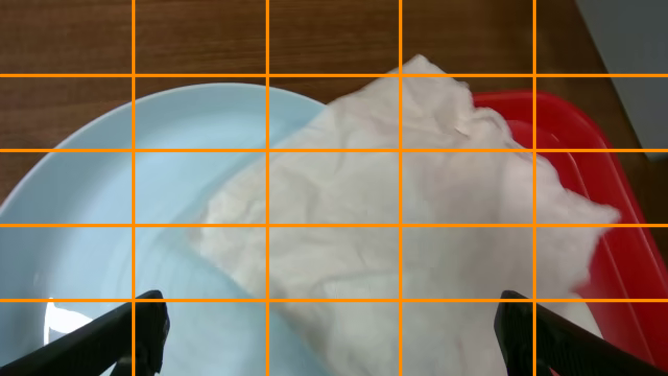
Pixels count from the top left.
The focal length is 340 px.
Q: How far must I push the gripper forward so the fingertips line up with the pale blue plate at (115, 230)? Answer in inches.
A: 2 in
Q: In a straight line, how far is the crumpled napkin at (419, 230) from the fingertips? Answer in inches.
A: 3 in
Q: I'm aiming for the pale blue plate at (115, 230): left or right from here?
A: left
